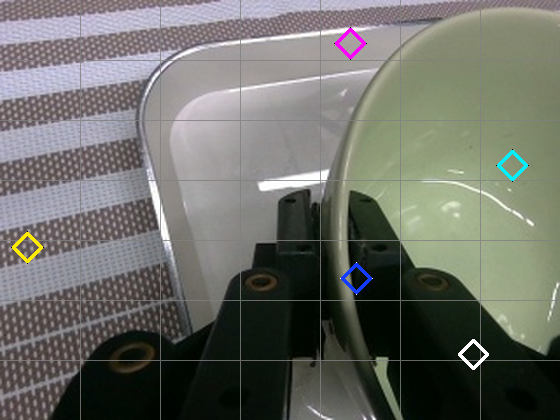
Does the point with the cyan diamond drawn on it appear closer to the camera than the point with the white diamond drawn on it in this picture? No
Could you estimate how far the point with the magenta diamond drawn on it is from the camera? The point with the magenta diamond drawn on it sits about 15.3 centimeters away.
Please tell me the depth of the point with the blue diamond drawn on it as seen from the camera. It's about 7.5 centimeters away.
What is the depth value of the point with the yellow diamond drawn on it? Looks like 11.5 centimeters.
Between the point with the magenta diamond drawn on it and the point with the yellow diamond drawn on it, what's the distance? Close to 13.7 centimeters.
